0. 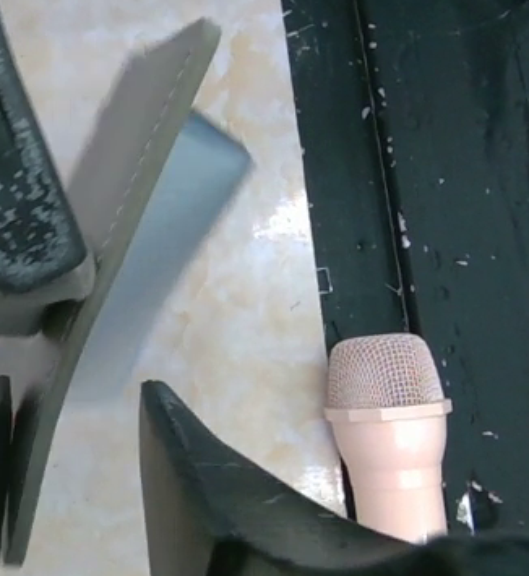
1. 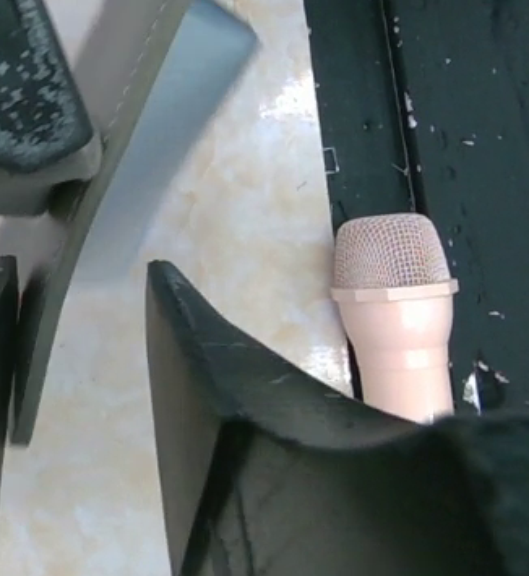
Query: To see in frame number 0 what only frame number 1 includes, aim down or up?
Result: down
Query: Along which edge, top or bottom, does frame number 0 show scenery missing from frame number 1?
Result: top
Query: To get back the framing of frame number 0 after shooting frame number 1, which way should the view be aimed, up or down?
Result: up
